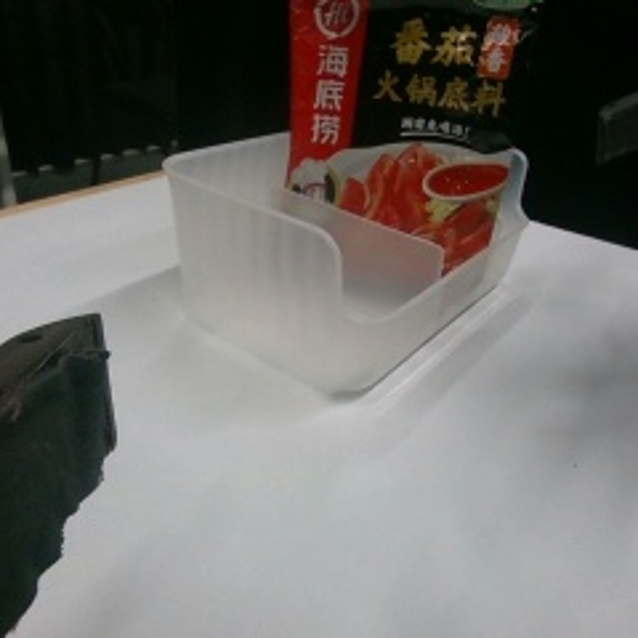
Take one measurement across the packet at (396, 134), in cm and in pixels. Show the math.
True size ≈ 13.6 cm
Opposite edges: (291, 133), (512, 137)
Size in the image = sqrt((512 - 291)^2 + (137 - 133)^2) = 221 px
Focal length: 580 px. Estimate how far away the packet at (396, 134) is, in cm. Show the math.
Distance from the camera = focal length * true size / size in the image = 580 * 13.6 / 221 = 35.7 cm
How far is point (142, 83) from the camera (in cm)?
187.8
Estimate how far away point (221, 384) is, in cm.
30.1
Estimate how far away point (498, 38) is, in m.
0.321
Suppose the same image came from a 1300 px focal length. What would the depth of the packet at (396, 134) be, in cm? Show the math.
Distance from the camera = focal length * true size / size in the image = 1300 * 13.6 / 221 = 80.0 cm
